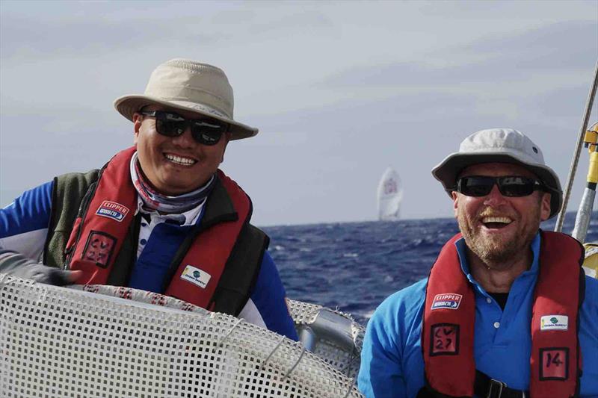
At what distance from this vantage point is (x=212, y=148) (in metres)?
3.71

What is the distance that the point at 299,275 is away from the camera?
20438mm

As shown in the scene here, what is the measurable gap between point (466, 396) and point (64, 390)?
154cm

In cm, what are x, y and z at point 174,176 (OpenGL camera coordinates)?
(-51, 9, -365)

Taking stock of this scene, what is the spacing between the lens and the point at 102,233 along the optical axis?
3.71m

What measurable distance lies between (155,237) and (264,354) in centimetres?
105

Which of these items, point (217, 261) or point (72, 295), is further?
point (217, 261)

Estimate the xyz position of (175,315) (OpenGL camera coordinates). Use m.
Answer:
(-0.41, -0.38, -2.93)

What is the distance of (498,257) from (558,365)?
18.9 inches

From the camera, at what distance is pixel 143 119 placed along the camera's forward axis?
3.79 m

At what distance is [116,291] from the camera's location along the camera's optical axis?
10.1ft

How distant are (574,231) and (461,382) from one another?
93.5 inches

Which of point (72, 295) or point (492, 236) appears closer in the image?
point (72, 295)

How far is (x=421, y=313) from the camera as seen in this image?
3.74 meters

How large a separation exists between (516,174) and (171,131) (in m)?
1.43

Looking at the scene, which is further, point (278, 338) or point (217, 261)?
point (217, 261)

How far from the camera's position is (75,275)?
10.4ft

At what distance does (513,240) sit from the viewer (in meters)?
3.59

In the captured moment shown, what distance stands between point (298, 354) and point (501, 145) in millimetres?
1328

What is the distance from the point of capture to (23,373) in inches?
117

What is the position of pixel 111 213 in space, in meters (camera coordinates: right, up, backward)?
(-0.79, -0.06, -3.77)
